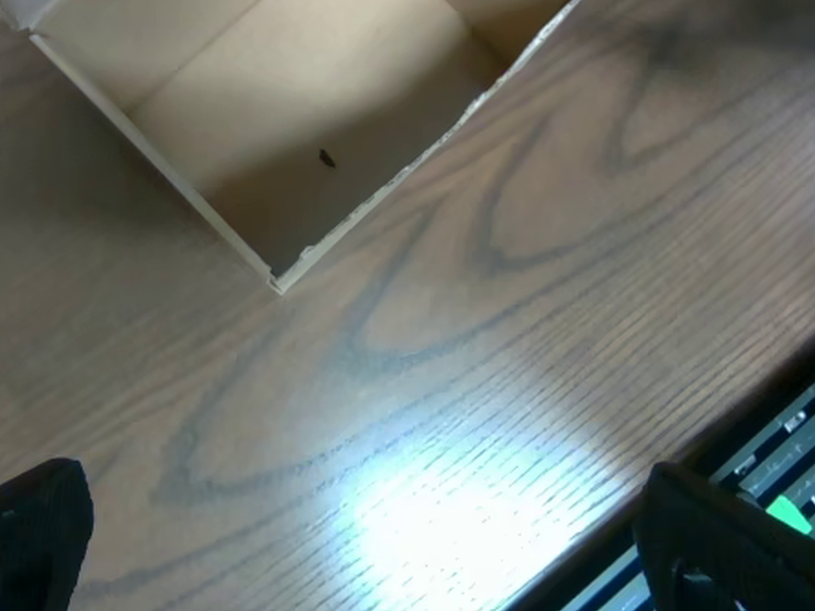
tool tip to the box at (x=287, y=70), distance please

28.7 cm.

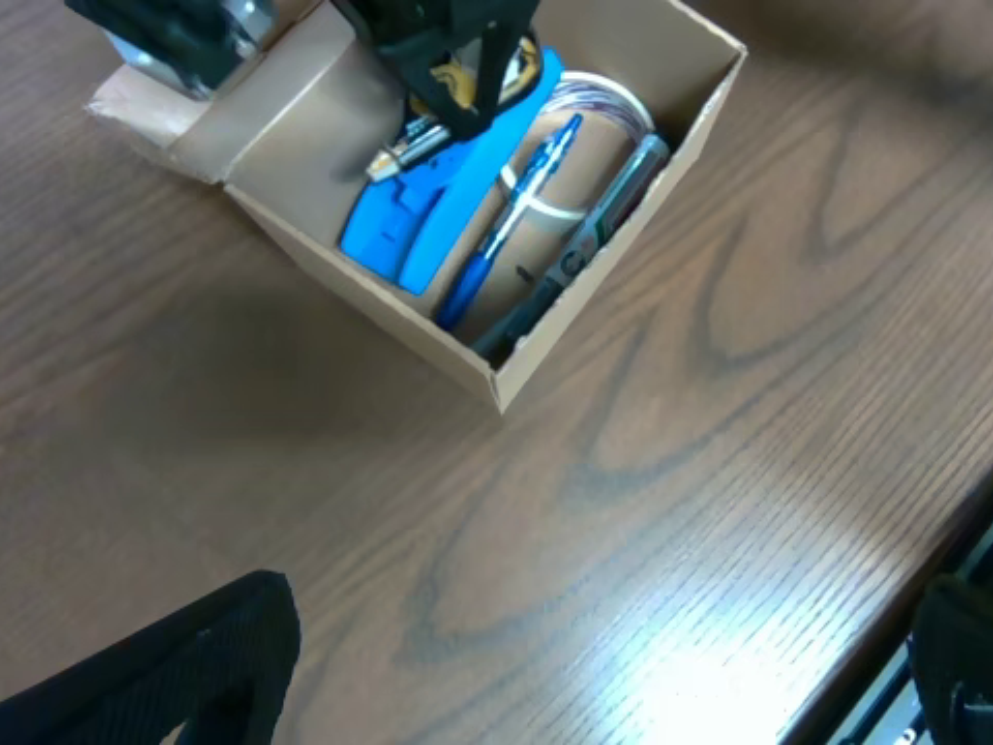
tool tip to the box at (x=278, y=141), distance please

25.9 cm.

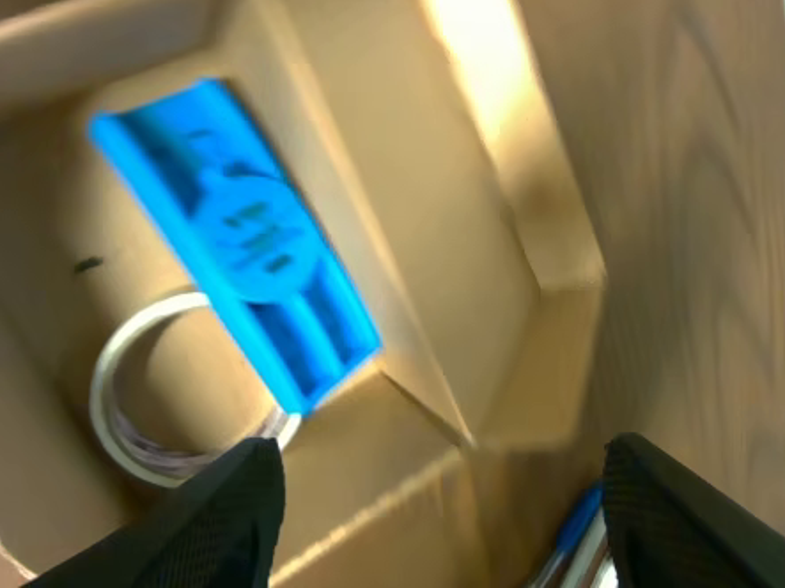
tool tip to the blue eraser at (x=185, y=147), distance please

19.2 cm.

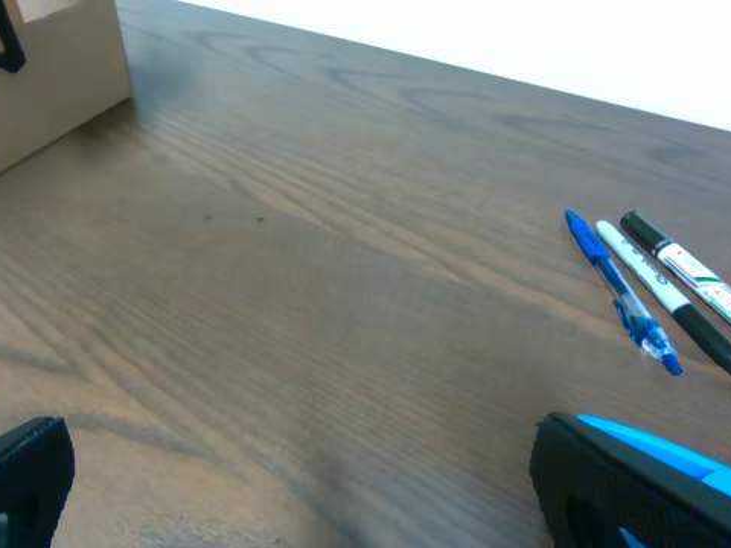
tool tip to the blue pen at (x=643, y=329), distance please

28.1 cm.

